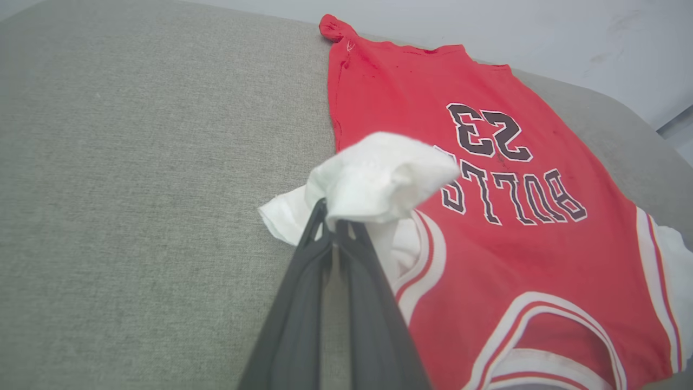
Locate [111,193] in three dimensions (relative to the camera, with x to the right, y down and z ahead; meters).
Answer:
(-0.157, 0.005, 0.174)

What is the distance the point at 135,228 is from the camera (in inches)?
6.51

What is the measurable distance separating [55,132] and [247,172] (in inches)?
5.91

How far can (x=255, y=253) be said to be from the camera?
0.573 feet

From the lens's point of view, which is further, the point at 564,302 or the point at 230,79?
the point at 230,79

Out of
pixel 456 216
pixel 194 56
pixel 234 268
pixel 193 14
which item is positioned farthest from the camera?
pixel 193 14

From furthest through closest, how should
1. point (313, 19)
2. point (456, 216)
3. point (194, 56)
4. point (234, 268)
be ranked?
point (313, 19)
point (194, 56)
point (456, 216)
point (234, 268)

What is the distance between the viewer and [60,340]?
0.130m

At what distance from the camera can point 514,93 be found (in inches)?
15.02

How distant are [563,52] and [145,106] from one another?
87.2cm

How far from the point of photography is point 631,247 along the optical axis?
0.792ft

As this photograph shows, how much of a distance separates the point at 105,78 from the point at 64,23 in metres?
0.149

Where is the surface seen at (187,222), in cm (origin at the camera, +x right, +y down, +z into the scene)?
(-10.5, 2.4, 17.4)

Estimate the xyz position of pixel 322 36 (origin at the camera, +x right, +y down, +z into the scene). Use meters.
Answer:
(-0.031, -0.212, 0.372)

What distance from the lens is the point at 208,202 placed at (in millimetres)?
184

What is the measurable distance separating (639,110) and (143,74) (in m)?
1.280

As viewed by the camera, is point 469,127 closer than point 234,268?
No

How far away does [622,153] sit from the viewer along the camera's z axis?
0.355 meters

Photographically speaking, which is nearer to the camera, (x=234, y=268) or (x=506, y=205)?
(x=234, y=268)

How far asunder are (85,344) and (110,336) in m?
0.012

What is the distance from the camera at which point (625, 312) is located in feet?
0.671

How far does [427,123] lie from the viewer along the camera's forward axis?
283mm

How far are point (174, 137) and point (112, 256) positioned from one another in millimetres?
97
